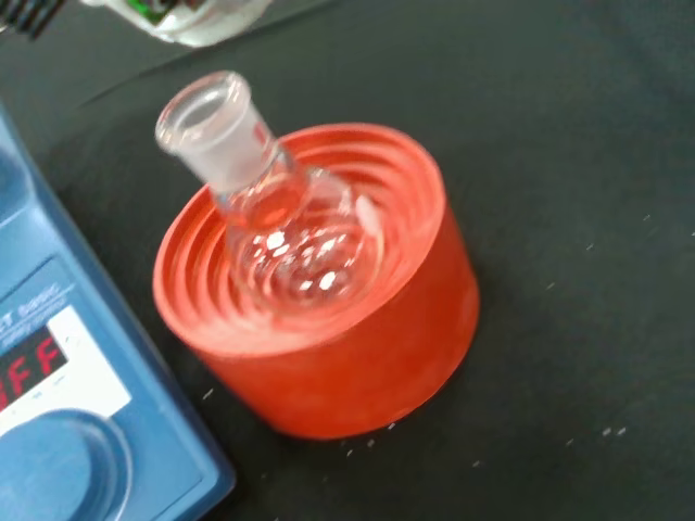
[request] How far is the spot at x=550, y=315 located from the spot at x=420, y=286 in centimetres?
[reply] ~5.5 centimeters
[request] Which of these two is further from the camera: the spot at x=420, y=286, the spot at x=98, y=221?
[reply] The spot at x=98, y=221
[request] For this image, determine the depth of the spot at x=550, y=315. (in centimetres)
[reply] ~20.9 centimeters
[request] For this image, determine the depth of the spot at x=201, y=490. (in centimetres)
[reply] ~18.0 centimeters
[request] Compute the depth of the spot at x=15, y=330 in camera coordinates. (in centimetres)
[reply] ~20.6 centimeters
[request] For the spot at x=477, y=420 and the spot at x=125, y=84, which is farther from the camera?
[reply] The spot at x=125, y=84
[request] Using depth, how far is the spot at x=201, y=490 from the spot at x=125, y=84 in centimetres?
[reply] ~30.5 centimeters
